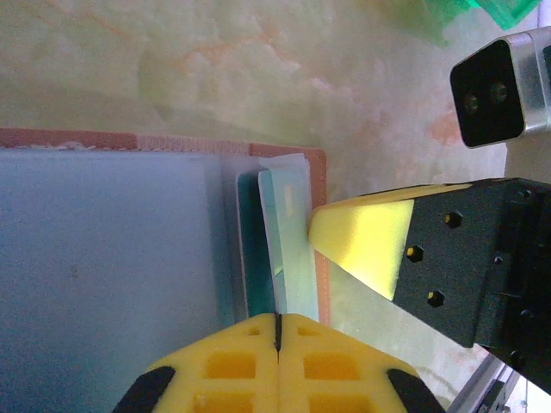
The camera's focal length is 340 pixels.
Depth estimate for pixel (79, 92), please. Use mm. approximately 90 mm
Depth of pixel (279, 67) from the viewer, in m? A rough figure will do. approximately 0.14 m
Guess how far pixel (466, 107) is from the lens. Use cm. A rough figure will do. approximately 16 cm
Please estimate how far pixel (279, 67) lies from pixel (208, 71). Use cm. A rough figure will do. approximately 4 cm
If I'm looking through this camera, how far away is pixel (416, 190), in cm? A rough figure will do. approximately 14 cm
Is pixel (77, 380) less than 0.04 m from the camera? no
